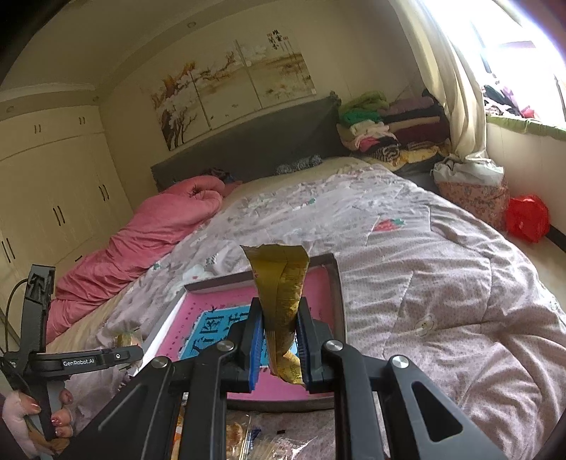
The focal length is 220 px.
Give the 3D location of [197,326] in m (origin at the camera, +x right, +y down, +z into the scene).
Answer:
(-0.137, 0.131, 0.326)

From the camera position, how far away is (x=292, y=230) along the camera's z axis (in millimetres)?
577

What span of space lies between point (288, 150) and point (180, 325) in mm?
1900

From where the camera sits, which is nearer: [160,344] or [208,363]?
[208,363]

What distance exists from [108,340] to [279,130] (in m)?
2.062

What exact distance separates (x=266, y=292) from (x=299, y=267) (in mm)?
19

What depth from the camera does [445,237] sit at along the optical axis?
0.298m

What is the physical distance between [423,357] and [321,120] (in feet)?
6.833

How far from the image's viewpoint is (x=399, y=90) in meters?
1.591

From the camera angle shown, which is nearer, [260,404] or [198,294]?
[260,404]

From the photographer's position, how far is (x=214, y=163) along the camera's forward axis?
2.062m

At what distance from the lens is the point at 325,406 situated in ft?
0.485

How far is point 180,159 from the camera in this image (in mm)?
2113

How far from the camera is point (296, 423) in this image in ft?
0.497

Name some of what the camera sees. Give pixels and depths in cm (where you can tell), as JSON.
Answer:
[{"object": "long gold snack sachet", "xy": [281, 283], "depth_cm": 9.6}, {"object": "red bag", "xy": [527, 218]}]

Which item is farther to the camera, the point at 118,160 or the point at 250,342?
the point at 118,160

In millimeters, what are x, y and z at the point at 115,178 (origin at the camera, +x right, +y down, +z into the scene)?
(-2309, -969, 2273)

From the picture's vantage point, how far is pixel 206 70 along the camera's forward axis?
5.736ft
